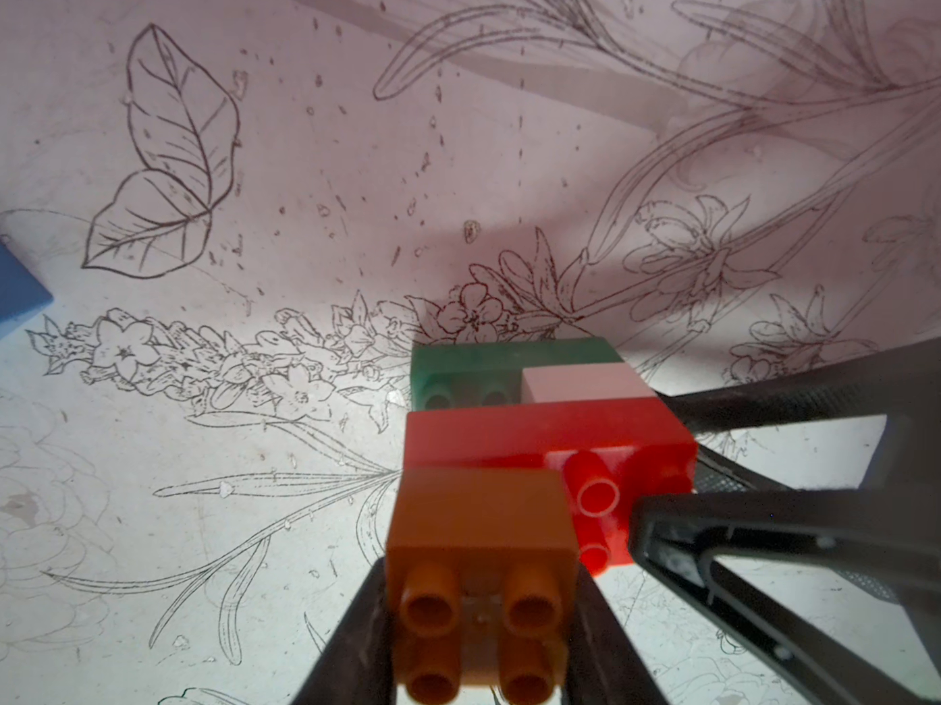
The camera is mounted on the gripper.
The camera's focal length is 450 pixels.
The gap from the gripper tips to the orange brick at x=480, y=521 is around 1.0 inches.
